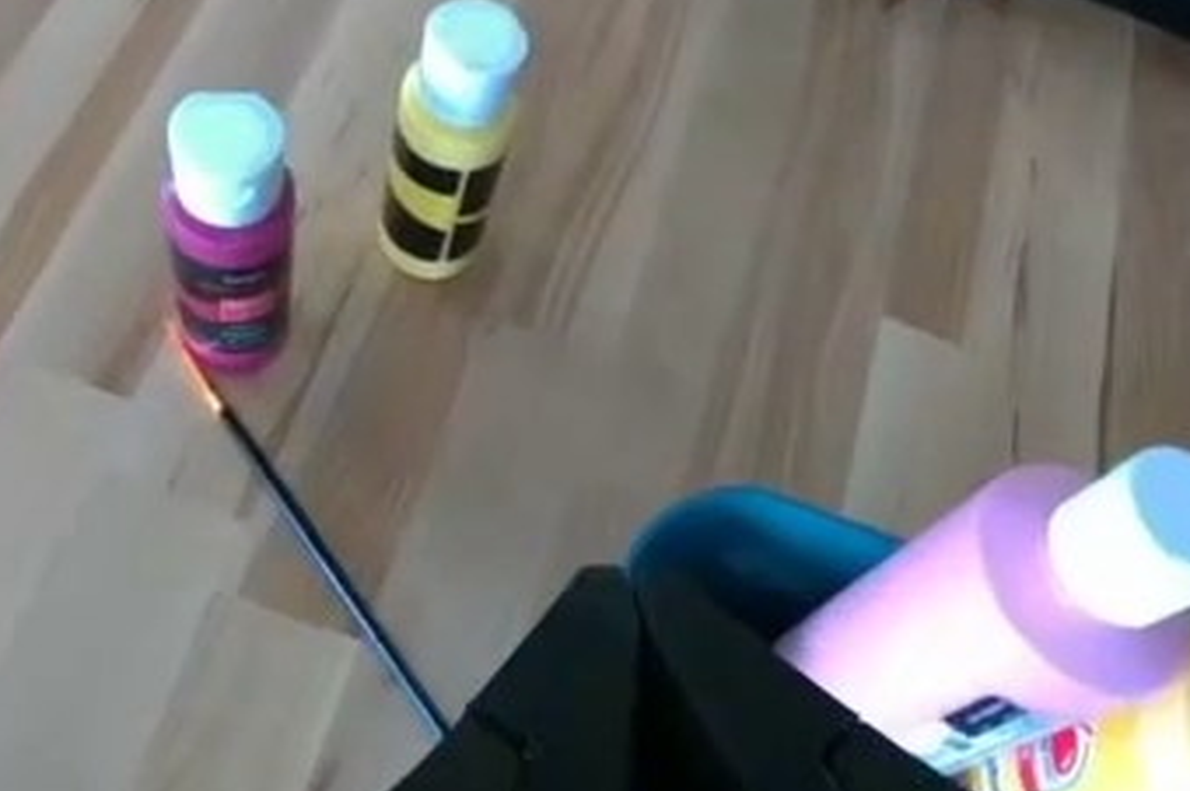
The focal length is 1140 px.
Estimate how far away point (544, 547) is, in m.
0.349
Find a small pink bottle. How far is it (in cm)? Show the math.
Pixel: (225, 197)
Edges: (169, 232), (292, 232)
Apparent span = 292 - 169 = 123 px
Physical span ~ 3.0 cm
Distance = focal length * physical span / apparent span = 1140 * 3.0 / 123 = 27.8 cm
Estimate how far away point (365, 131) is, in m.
0.394
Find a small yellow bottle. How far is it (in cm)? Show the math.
Pixel: (460, 85)
Edges: (396, 127), (506, 148)
Apparent span = sqrt((506 - 396)**2 + (148 - 127)**2) = 112 px
Physical span ~ 3.1 cm
Distance = focal length * physical span / apparent span = 1140 * 3.1 / 112 = 31.6 cm
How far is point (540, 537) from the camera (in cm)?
35.0
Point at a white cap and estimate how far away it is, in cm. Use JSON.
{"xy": [1153, 537], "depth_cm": 18.9}
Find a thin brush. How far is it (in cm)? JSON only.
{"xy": [225, 414], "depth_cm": 34.3}
